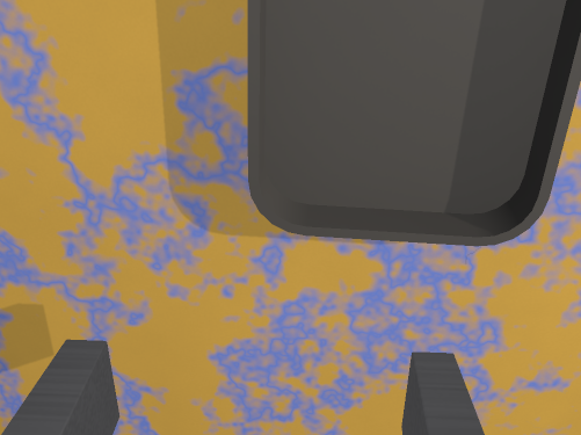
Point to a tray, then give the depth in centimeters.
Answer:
(415, 77), 16.4 centimeters

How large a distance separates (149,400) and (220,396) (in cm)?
2.9

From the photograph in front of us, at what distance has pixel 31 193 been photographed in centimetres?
19.4

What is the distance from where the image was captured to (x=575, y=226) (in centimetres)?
18.6

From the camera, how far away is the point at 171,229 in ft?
0.646

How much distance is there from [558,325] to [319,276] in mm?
86

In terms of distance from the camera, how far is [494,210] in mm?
181

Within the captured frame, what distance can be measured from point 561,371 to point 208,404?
13.4 centimetres

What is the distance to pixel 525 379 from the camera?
218mm

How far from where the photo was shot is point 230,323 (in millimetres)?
214

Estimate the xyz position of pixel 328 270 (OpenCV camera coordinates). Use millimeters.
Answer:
(13, 18, 201)

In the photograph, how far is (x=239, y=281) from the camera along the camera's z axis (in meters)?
0.205

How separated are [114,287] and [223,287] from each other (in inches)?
1.53

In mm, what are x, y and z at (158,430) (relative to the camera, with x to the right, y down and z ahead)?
(-54, 87, 244)

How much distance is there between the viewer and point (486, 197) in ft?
0.591
